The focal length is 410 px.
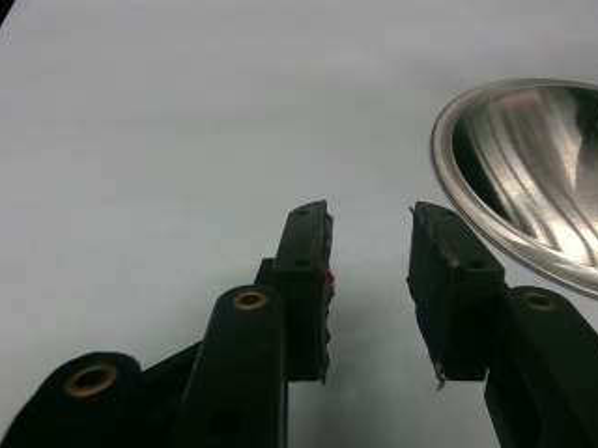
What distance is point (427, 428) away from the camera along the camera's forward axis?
0.107 metres

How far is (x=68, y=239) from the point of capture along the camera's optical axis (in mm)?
155

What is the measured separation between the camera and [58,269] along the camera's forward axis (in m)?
0.146

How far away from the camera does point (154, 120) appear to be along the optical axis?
203 millimetres

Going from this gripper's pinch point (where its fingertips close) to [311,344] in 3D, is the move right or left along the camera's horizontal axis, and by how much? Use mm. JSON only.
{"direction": "left", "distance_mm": 17}

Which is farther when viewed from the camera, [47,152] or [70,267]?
[47,152]

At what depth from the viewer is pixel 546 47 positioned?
250mm

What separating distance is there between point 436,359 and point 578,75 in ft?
0.769

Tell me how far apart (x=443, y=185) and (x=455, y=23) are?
17.1 centimetres

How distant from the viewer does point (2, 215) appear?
0.164 meters

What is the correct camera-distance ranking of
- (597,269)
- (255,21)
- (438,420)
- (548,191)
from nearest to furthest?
(438,420) → (597,269) → (548,191) → (255,21)

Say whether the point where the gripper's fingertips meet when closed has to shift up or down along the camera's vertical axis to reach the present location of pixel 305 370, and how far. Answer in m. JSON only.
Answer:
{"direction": "down", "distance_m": 0.026}

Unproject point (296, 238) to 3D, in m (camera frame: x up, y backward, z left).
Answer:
(-0.003, -0.084, 0.000)

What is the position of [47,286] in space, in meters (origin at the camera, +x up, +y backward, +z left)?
(-0.021, -0.142, 0.083)

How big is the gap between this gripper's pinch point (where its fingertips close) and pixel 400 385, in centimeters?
4.6

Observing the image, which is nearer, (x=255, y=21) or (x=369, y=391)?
(x=369, y=391)

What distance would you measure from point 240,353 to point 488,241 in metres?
0.120

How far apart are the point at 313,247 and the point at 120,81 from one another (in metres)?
0.196

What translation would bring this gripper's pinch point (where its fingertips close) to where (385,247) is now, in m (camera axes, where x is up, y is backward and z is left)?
(-0.006, -0.038, -0.013)

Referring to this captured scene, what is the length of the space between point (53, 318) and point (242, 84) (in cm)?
14.6

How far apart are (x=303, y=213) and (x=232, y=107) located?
13.3 cm

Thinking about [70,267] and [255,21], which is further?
[255,21]

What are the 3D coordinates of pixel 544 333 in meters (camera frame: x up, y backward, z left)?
(-0.016, -0.057, -0.036)

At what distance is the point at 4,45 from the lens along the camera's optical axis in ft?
0.841

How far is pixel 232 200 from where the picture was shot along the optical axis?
6.54 inches

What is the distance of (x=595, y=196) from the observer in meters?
0.152

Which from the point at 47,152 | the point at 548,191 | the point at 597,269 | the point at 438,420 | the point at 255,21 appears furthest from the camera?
the point at 255,21
